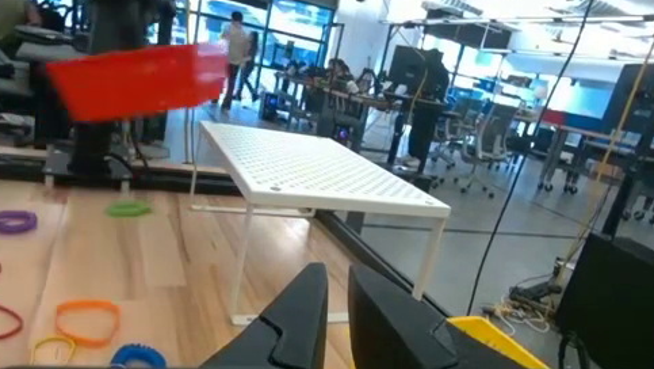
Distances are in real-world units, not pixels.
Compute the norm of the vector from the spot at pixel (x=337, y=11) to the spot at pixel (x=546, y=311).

3.27 metres

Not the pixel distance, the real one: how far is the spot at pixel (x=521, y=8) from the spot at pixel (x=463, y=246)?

2.42 metres

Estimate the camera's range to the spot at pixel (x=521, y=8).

4.31 metres

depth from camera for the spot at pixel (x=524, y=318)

2.51 metres

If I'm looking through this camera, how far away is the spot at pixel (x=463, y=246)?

3.50 metres

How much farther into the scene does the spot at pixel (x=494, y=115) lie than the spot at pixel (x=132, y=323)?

3.79 metres

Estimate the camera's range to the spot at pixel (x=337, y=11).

4.42 metres

